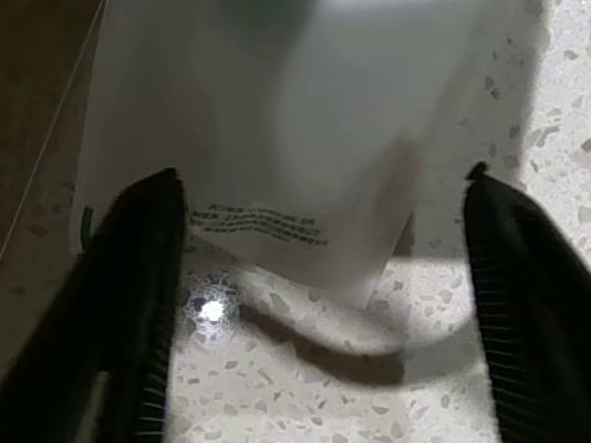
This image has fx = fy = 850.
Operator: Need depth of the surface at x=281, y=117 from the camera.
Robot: Somewhere near 14.4 cm.
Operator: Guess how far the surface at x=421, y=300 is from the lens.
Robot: Its depth is about 17.6 cm.
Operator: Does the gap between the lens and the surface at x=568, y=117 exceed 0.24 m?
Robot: No
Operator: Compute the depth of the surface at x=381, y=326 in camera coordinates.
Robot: Around 17.9 cm.
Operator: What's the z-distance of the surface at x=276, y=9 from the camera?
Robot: 13.6 cm.
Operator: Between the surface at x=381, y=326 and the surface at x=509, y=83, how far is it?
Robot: Estimated: 5.7 cm.
